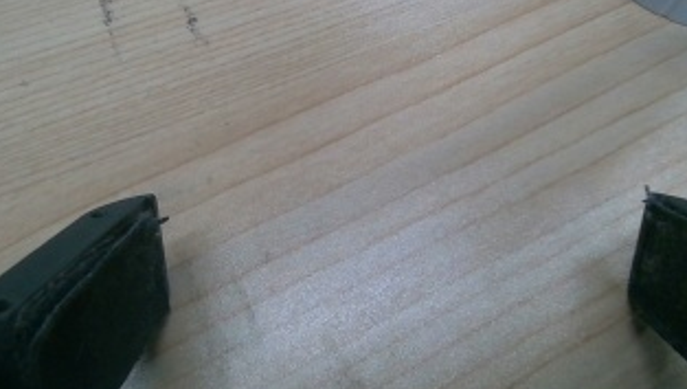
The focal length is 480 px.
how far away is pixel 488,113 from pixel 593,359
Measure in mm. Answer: 58 mm.
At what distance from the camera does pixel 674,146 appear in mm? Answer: 110 mm.
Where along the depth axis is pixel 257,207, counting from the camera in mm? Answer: 105 mm.
